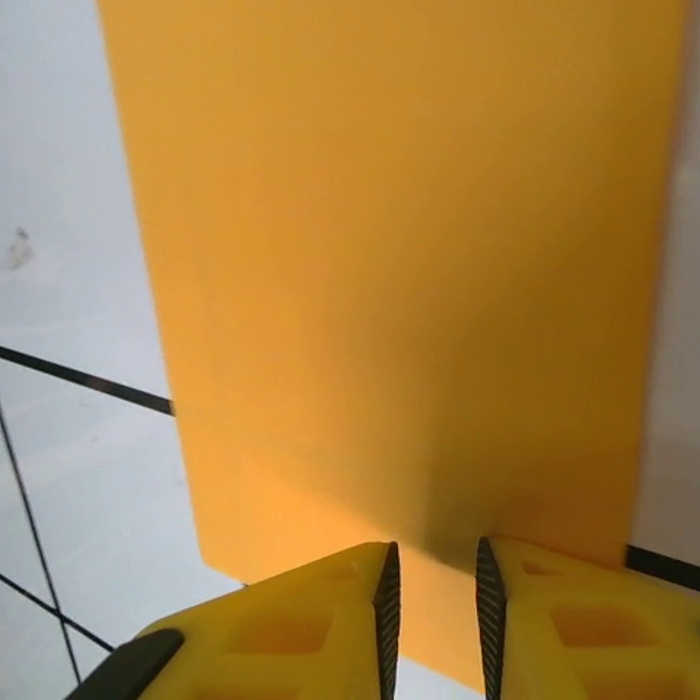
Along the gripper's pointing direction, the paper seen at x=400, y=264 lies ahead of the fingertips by 12 millimetres.
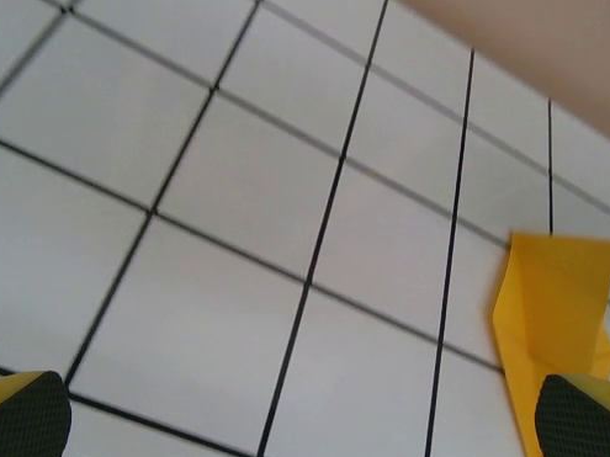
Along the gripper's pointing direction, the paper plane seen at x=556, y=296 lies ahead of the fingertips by 216 millimetres.
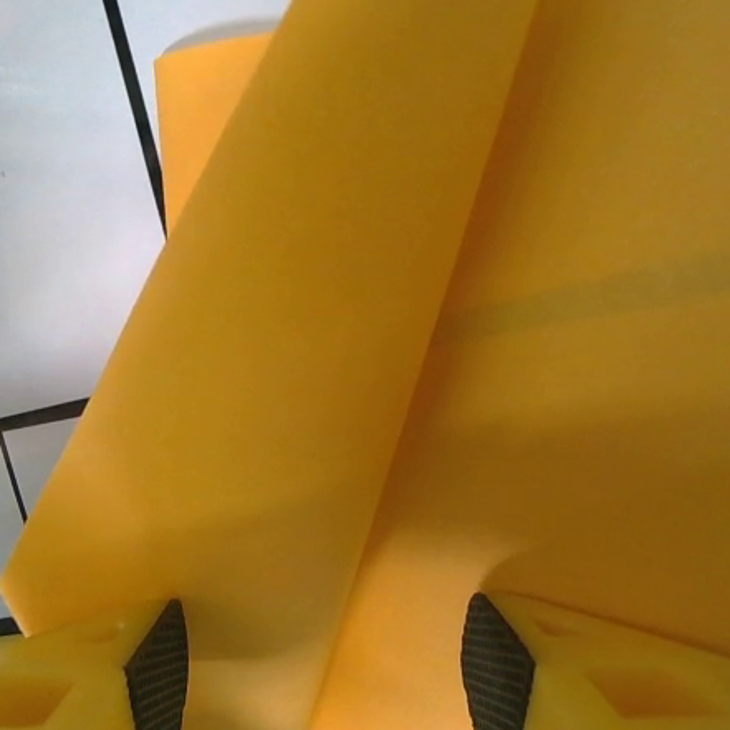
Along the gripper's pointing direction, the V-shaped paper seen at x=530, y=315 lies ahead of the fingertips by 6 millimetres.
